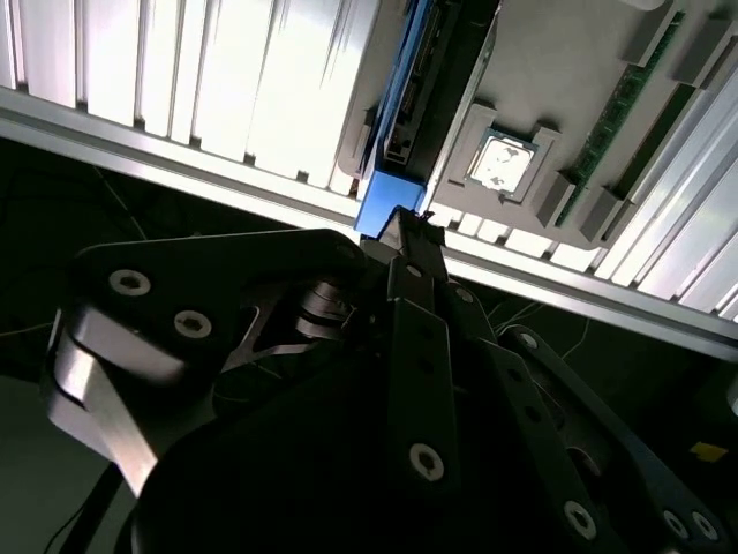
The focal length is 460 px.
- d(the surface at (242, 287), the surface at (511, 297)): 53.8 inches
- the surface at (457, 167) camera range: 12.1 inches
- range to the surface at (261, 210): 13.7 inches
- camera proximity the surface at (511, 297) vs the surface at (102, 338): The surface at (102, 338)
